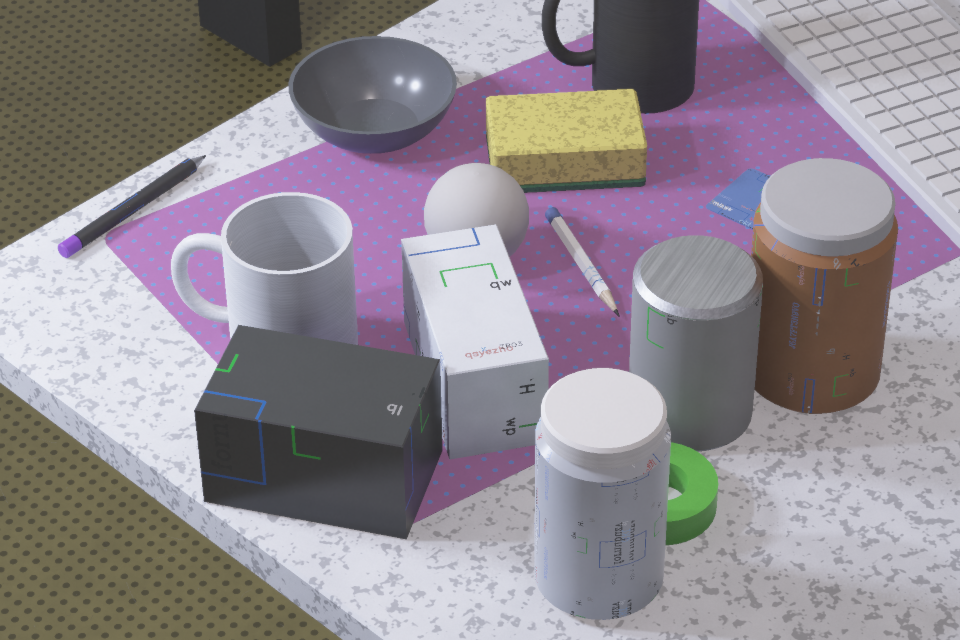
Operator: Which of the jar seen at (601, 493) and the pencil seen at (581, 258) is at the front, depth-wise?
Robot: jar
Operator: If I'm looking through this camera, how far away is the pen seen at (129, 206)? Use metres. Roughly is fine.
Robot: 1.7
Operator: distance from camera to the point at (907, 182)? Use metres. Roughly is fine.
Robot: 1.7
